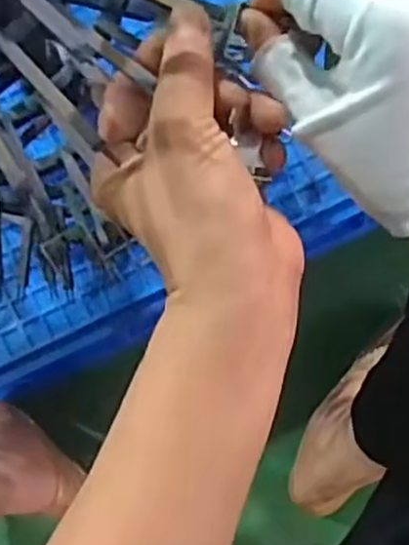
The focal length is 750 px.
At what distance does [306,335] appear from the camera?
80.5cm

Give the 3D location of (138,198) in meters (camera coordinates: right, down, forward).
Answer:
(-0.025, -0.028, 0.309)

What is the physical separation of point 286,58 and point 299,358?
1.756ft

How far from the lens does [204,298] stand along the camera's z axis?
0.295 m

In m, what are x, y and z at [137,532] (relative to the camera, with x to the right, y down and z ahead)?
(-0.027, 0.105, 0.298)

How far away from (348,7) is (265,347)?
5.18 inches

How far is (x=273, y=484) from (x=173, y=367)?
1.855 ft

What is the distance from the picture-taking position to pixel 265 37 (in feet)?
1.048

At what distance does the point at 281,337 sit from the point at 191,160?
0.080 metres

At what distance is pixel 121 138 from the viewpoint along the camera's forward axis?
0.330 metres

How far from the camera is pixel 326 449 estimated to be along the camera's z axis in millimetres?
673

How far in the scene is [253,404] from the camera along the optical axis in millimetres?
307

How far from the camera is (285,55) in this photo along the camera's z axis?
31.5cm

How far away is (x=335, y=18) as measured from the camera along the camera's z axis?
286 millimetres

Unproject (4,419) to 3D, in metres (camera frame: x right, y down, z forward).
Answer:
(-0.197, 0.148, 0.767)

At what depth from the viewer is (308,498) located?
2.343 feet

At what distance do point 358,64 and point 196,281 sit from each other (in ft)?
0.332
